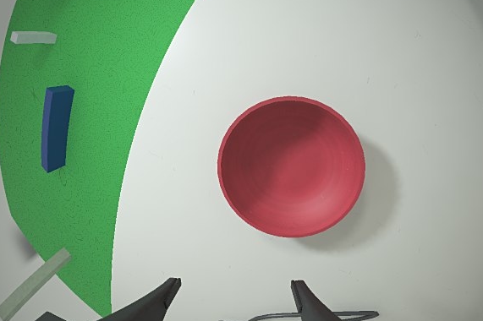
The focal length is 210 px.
how much sideways and how much vertical for the gripper to target the bowl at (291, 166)
(in inches)
Answer: Right 1.6 in, then up 2.3 in
Give me the in-plane correction for aiming the gripper at the spot at (270, 30). (in inches)
Answer: Right 0.9 in, then up 6.8 in
How far in the gripper's pointing direction does the bowl lie beyond the fingertips? (in inches)
Answer: 3.2 in
How far forward must the end effector still travel before its fingertips come level with the spot at (270, 30)? (in inches)
Answer: 2.2 in
Is the spot at (282, 263) still farther away than 2 in along the line the tool tip is pointing? (Y/N)
Answer: Y
Is the spot at (282, 263) left or right of the gripper, and by how much? (in inches)
Answer: Right 1.6 in
